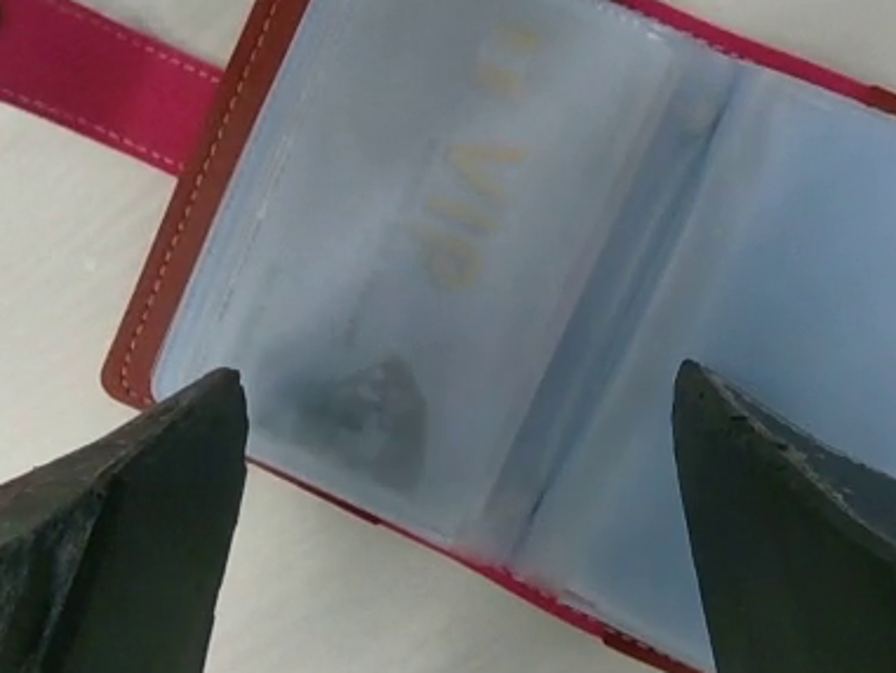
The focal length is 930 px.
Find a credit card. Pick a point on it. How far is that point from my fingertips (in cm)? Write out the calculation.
Where the fingertips would meet: pixel (461, 389), depth ≈ 14.9 cm
Credit card: pixel (417, 245), depth ≈ 15.7 cm
Forward = object depth − fingertip depth = 15.7 − 14.9 = 0.8 cm
Right of the fingertips ≈ -0.8 cm
Down from the fingertips ≈ -2.3 cm
Distance = √(forward² + right² + down²) = √(0.8² + (-0.8)² + (-2.3)²) = 2.6 cm
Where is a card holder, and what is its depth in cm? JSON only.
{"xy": [626, 283], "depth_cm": 15.4}
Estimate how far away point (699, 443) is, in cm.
13.2
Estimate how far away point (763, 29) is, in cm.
15.8
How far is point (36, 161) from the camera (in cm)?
17.2
